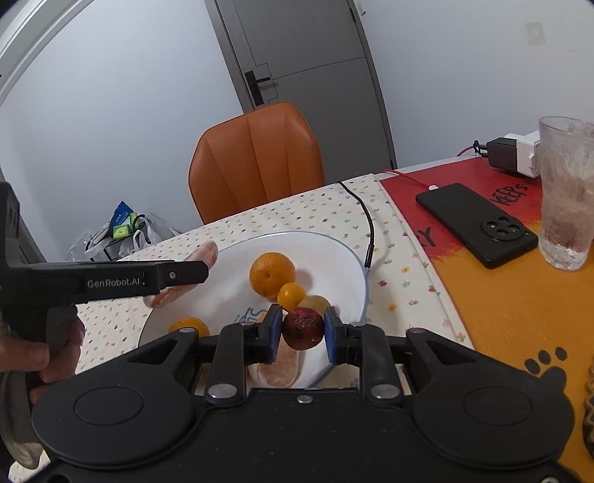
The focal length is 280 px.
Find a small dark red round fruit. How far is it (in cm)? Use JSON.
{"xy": [302, 324], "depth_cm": 12.1}
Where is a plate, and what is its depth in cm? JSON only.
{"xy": [329, 269], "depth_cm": 24.2}
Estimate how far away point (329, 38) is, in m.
1.380
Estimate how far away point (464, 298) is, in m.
0.198
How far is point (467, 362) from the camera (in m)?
0.067
